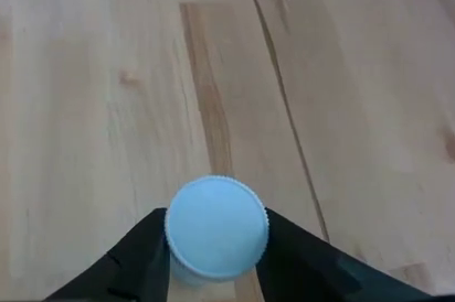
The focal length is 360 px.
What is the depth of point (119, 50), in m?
0.182
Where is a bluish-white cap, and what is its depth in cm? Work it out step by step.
Position in the image: (217, 223)
Endpoints: (208, 175), (226, 281)
Size in pixels = √((226 - 208)² + (281 - 175)²) = 108 px
Actual size ≈ 2.7 cm
Depth = focal length × actual size / size in pixels = 360 × 2.7 / 108 = 9.0 cm
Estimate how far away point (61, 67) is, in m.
0.175
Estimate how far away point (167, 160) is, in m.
0.163
